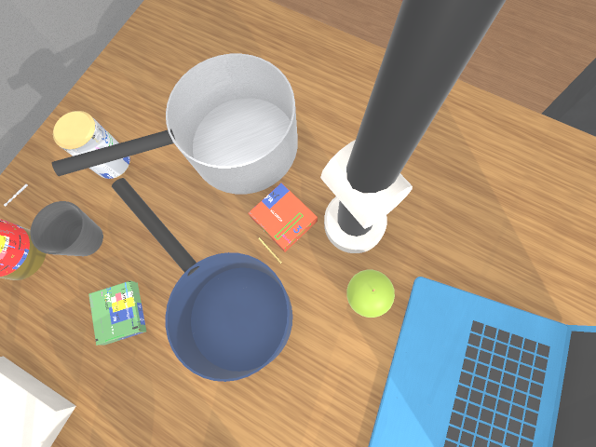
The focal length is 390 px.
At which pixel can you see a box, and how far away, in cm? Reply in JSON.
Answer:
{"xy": [116, 313], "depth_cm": 60.3}

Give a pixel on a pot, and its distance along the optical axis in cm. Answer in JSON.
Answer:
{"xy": [219, 305], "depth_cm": 61.9}

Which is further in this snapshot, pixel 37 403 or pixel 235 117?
pixel 235 117

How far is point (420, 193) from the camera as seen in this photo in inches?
25.87

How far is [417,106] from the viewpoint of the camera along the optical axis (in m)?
0.297

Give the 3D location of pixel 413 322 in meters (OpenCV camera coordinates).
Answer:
(0.174, 0.150, 0.587)

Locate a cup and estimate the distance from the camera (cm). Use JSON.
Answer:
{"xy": [64, 230], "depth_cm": 65.5}

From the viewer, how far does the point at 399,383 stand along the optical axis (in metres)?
0.564

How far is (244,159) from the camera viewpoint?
690 millimetres

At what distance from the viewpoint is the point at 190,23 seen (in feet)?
2.589

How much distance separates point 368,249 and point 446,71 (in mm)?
383

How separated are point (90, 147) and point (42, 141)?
21.0cm

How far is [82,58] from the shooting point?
32.72 inches

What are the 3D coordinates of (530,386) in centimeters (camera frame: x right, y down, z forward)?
(33.0, 23.2, 55.2)

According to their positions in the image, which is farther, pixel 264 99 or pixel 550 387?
pixel 264 99

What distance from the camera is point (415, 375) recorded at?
56.6 cm

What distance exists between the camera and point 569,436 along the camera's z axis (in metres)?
0.505

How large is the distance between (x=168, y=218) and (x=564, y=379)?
0.652 m

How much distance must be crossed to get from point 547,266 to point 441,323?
0.641 feet

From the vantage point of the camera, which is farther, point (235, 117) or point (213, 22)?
point (213, 22)
